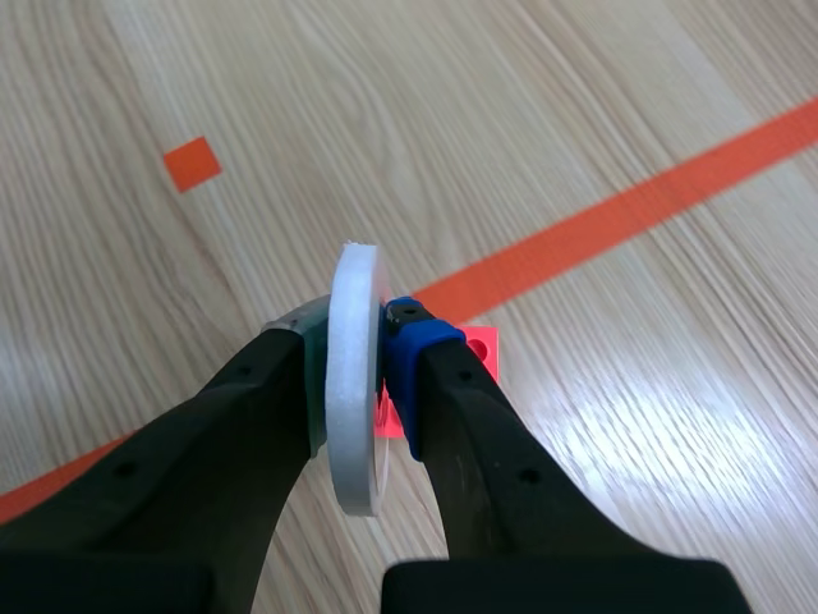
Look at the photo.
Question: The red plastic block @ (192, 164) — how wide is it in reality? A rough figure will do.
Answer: 0.02m

